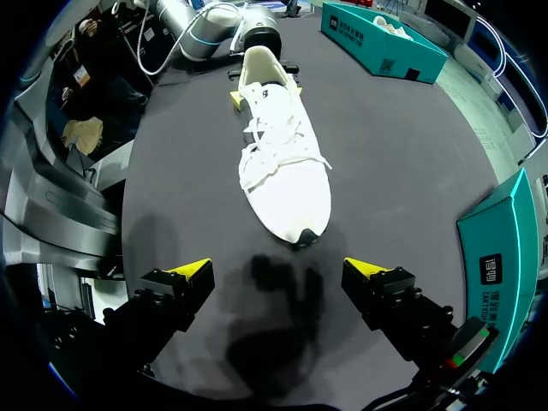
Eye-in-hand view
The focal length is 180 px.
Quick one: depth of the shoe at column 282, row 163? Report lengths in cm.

Roughly 19.2cm from the viewpoint.

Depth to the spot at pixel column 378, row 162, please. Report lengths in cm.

Estimated at 26.1cm.

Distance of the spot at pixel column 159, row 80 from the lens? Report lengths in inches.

Its depth is about 16.3in.

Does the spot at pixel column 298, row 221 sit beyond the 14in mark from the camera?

no

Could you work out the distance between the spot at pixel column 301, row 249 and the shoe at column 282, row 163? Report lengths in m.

Close to 0.111m.

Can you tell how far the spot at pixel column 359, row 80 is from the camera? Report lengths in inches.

About 13.4in.

